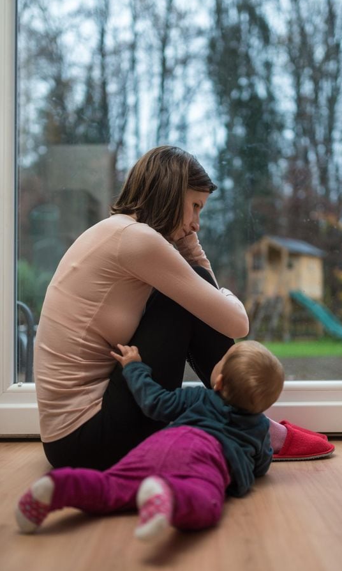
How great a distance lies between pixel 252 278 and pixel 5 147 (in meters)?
0.90

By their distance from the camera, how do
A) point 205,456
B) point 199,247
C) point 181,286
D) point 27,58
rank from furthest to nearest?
1. point 27,58
2. point 199,247
3. point 181,286
4. point 205,456

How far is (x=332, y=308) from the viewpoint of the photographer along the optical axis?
2004mm

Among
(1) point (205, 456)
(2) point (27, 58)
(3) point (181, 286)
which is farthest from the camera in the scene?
(2) point (27, 58)

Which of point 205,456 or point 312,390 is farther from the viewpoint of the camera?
point 312,390

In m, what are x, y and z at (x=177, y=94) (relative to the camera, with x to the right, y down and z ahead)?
(0.02, -0.63, 1.98)

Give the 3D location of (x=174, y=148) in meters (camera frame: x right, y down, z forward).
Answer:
(0.01, -0.35, 1.51)

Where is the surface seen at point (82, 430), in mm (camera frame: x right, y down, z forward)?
(-202, 331, 1352)

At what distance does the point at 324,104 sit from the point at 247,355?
111 centimetres

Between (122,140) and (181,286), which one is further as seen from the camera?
(122,140)

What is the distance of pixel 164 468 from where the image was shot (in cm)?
112

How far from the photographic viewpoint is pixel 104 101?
197cm

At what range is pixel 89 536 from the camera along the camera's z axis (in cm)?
104

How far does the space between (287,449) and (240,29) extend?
4.44 feet

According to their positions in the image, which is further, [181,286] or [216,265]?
[216,265]

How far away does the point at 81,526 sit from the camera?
3.56 feet

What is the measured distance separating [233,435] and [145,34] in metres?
1.36

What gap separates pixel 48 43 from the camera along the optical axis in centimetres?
194

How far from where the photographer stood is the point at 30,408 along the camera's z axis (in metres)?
1.83

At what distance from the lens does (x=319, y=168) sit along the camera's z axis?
2010mm

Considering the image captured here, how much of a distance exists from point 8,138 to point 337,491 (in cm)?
138

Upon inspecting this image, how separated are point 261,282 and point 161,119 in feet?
2.10

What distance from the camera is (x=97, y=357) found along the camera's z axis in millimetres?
1419
